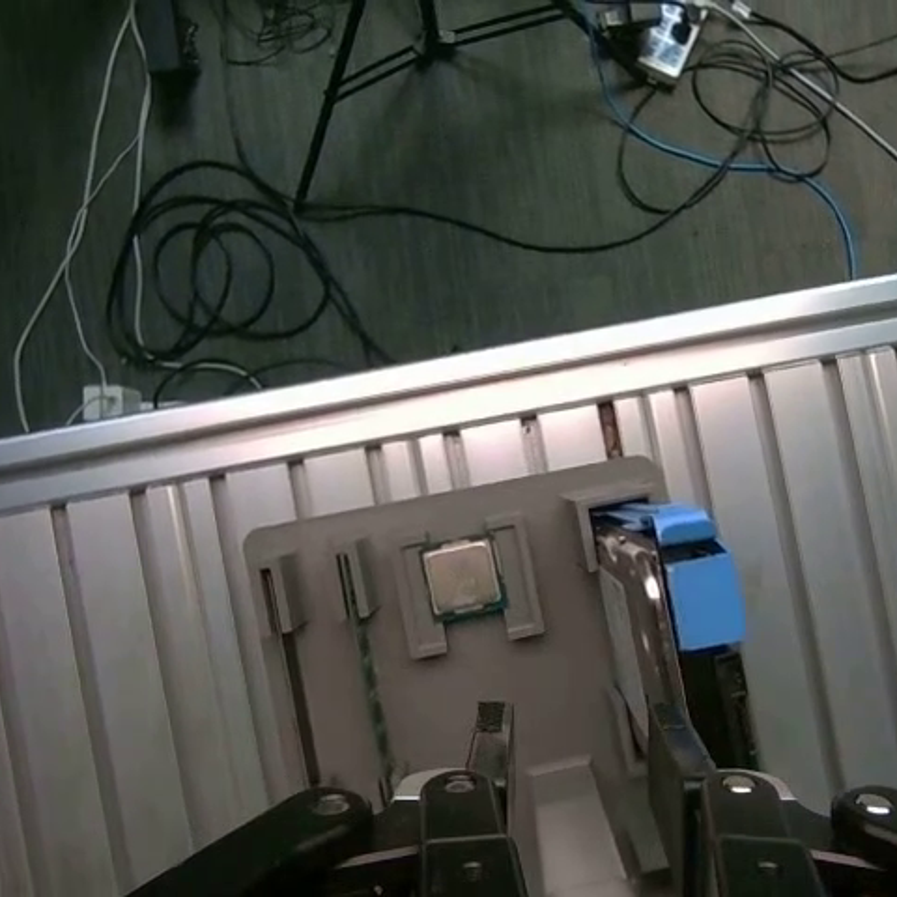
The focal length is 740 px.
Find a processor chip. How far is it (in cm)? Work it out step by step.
Position in the image: (458, 569)
Edge pixels: (456, 543), (469, 611)
Apparent size = √((469 − 456)² + (611 − 543)²) = 69 px
Physical size ≈ 3.3 cm
Distance from the camera = focal length × physical size / apparent size = 740 × 3.3 / 69 = 35.4 cm
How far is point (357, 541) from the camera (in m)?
0.347
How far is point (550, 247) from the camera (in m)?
1.220
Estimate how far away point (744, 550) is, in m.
0.377
